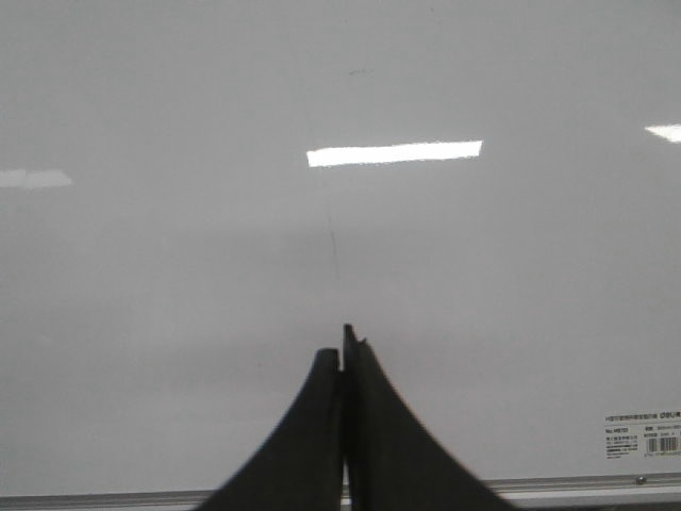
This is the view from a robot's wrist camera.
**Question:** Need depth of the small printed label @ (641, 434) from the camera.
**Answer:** 12.4 in

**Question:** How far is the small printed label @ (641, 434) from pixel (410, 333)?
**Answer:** 5.9 in

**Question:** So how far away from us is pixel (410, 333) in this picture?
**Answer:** 12.3 in

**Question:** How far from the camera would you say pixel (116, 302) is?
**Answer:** 12.6 in

